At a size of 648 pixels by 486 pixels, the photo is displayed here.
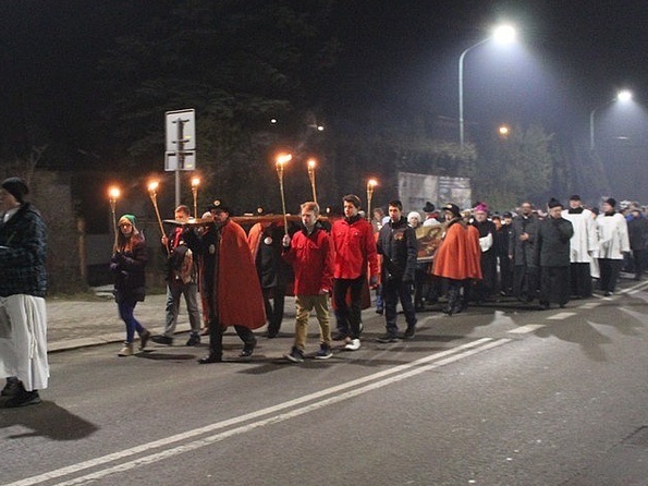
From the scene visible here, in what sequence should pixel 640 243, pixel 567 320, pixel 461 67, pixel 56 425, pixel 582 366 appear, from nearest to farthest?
pixel 56 425, pixel 582 366, pixel 567 320, pixel 640 243, pixel 461 67

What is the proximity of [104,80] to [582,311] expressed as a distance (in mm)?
14154

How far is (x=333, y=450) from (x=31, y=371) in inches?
119

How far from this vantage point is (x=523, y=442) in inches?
235

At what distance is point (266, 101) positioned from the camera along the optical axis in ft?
67.3

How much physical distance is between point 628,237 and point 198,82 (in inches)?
447

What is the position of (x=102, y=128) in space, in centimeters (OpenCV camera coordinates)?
(-606, -315, 2220)

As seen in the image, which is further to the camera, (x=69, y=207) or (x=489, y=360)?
(x=69, y=207)

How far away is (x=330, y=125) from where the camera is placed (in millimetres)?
28138

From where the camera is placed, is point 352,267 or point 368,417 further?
point 352,267

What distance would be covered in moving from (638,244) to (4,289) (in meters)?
17.5

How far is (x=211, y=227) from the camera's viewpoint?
9494 millimetres

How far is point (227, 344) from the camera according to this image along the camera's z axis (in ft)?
36.6

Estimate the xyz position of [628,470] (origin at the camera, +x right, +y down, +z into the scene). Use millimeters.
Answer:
(1984, 1477, 5379)

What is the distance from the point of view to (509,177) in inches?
1431

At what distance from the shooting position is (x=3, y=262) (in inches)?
279

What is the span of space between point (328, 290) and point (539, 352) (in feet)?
8.63

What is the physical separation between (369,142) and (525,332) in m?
19.0

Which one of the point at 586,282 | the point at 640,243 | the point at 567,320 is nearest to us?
the point at 567,320

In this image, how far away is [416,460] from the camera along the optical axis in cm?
555

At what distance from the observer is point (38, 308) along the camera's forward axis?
7313 millimetres

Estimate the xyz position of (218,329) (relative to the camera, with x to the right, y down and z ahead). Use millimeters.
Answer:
(-1220, 999, 9409)
